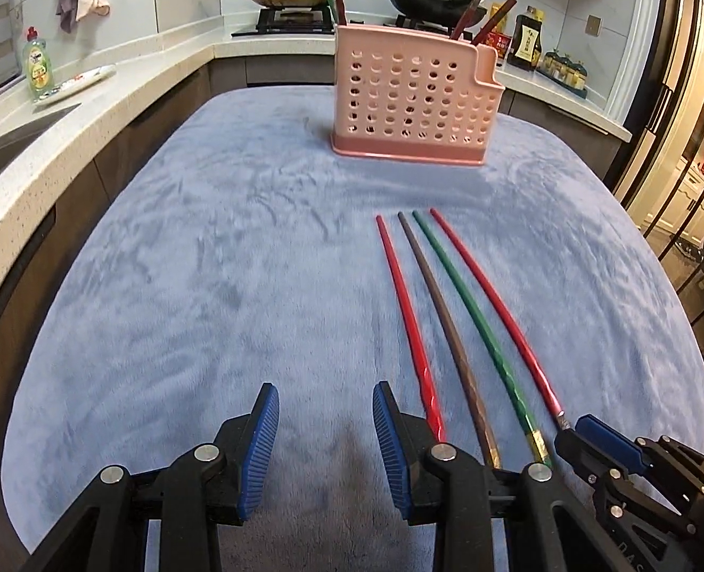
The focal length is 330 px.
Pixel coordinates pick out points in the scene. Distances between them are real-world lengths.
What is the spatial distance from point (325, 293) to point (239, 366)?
0.07 m

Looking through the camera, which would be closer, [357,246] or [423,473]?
[423,473]

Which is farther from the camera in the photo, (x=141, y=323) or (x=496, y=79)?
(x=496, y=79)

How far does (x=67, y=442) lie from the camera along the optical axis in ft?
0.41

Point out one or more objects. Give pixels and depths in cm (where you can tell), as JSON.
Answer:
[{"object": "pink perforated holder", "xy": [408, 102], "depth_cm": 29.5}, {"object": "green soap bottle", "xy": [38, 65]}, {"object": "blue cloth", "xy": [217, 278], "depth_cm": 21.8}]

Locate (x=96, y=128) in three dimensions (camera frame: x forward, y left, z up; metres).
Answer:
(0.267, 0.296, 0.196)

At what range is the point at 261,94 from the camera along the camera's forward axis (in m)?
0.48

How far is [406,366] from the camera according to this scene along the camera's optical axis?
0.624ft

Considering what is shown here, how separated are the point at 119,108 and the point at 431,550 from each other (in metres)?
0.54

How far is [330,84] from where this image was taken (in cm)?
71.5

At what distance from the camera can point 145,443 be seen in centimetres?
14.0

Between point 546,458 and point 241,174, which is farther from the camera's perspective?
point 241,174

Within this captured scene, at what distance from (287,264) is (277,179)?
11.4 cm

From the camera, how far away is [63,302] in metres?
0.19

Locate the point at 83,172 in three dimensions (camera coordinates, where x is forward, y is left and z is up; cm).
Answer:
(27.4, 31.3, 14.3)

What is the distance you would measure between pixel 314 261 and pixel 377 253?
48mm

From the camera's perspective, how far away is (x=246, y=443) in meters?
0.08

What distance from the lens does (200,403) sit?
0.16 meters
